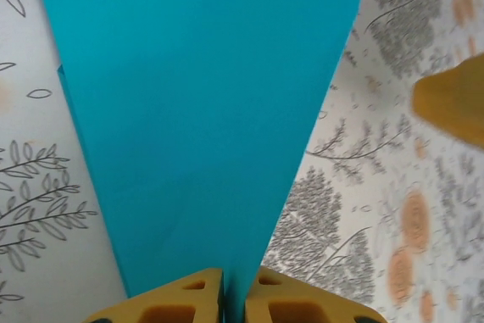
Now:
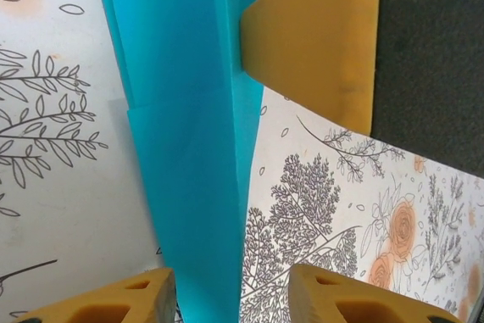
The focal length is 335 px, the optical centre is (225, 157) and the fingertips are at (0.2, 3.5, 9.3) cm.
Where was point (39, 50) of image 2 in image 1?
[15, 140]
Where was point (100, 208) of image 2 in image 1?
[100, 272]
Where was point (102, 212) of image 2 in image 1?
[102, 276]
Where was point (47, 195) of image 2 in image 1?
[45, 272]
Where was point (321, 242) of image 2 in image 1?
[330, 252]
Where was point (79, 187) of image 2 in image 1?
[76, 258]
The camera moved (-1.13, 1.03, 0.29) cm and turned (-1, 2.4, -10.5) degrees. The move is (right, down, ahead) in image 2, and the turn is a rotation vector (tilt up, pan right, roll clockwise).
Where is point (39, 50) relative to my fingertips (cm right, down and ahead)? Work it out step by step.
In image 1: (15, 140)
Lens distortion: small
Without the rotation = (15, 140) rotated by (1, -2.4, 10.5) degrees = (2, 93)
Shift in y = 93 - 50 = 43 px
Pixels from centre = 93 - 157 = -64 px
Depth = (focal length × move down - pixels from centre × move ahead) / shift = (335 × 1.03 - (-64) × 0.29) / 43 = (345.05 - (-18.56)) / 43 = 363.61 / 43 = 8.5 cm
Right of the camera = (x - centre x) × depth / focal length = (39 - 225) × 8.5 / 335 = -4.7 cm
Down from the camera = (y - centre y) × depth / focal length = (50 - 157) × 8.5 / 335 = -2.7 cm
From the fingertips = (right, down, depth) - fingertips = (-4.7, -2.7, 8.5) - (0.2, 3.5, 9.3) = (-4.9, -6.2, -0.8) cm
Between the fingers? no
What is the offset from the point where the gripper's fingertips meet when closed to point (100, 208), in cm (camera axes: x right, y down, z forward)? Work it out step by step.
In image 1: (100, 272)
Lens distortion: small
Without the rotation = (100, 272) rotated by (1, -2.4, 10.5) degrees = (66, 241)
Shift in x = 66 - 100 = -34 px
Pixels from centre = 66 - 225 = -159 px
Depth = (focal length × move right - pixels from centre × move ahead) / shift = (335 × (-1.13) - (-159) × 0.29) / (-34) = (-378.55 - (-46.11)) / (-34) = -332.44 / (-34) = 9.8 cm
Right of the camera = (x - centre x) × depth / focal length = (100 - 225) × 9.8 / 335 = -3.7 cm
Down from the camera = (y - centre y) × depth / focal length = (208 - 157) × 9.8 / 335 = 1.5 cm
From the fingertips = (right, down, depth) - fingertips = (-3.7, 1.5, 9.8) - (0.2, 3.5, 9.3) = (-3.9, -2.0, 0.5) cm
Between the fingers? maybe
